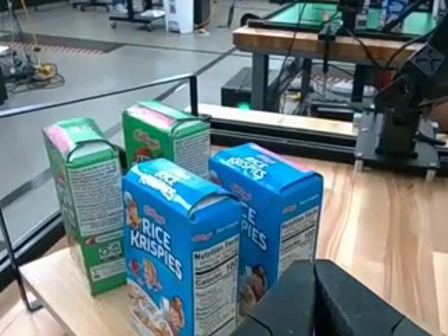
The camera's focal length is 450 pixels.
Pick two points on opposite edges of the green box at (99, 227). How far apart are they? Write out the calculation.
Actual size ≈ 13.6 cm
Endpoints: (74, 118), (114, 287)
Apparent size = sqrt((114 - 74)^2 + (287 - 118)^2) = 174 px
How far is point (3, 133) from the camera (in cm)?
261.7
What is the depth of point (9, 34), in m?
3.821
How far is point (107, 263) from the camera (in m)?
0.348
